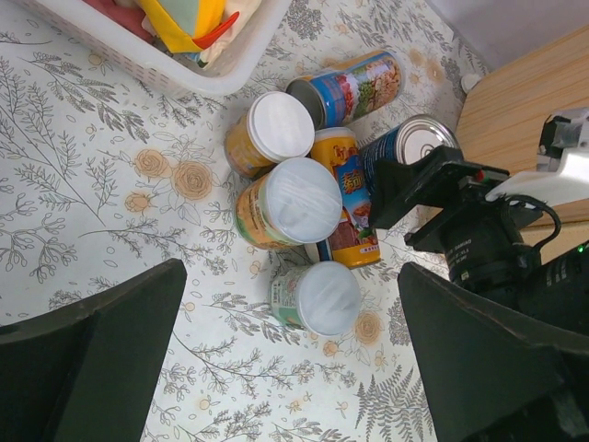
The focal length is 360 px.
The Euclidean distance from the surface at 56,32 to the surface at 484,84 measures 0.562 m.
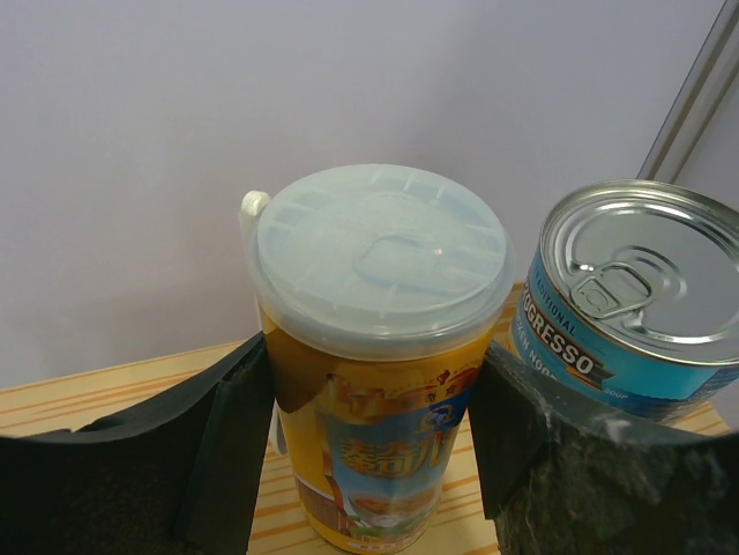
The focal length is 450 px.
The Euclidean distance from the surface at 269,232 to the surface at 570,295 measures 0.109 m.
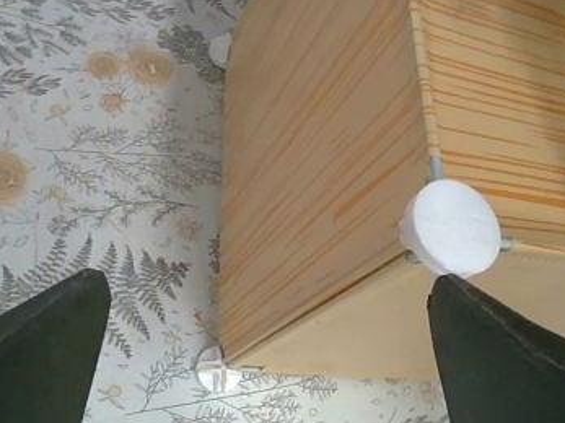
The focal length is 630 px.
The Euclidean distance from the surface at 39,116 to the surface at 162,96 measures 0.108 m.
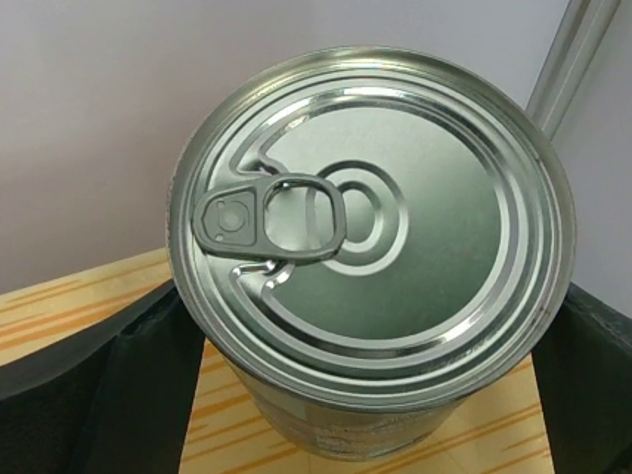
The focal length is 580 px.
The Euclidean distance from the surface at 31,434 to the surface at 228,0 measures 0.283 m.
